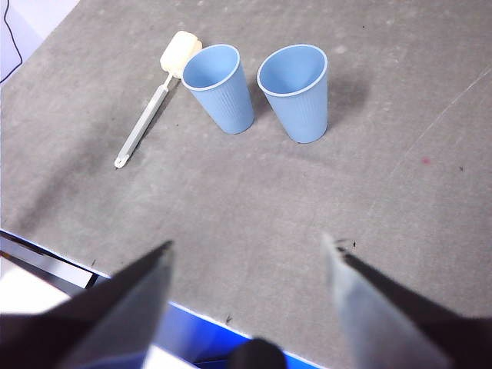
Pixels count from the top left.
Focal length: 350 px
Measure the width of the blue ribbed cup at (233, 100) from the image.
69 mm
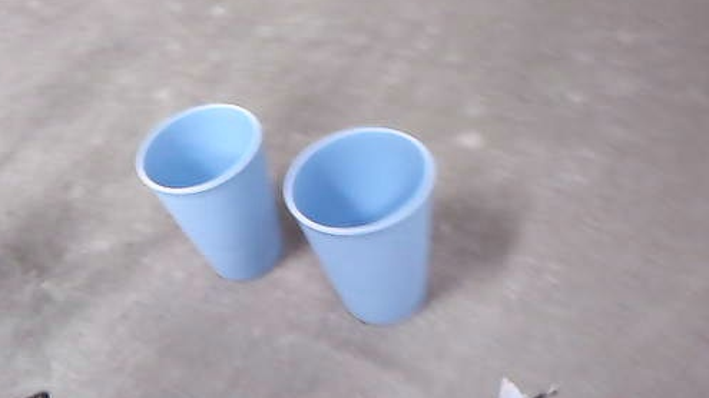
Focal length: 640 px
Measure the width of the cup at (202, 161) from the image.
71 mm
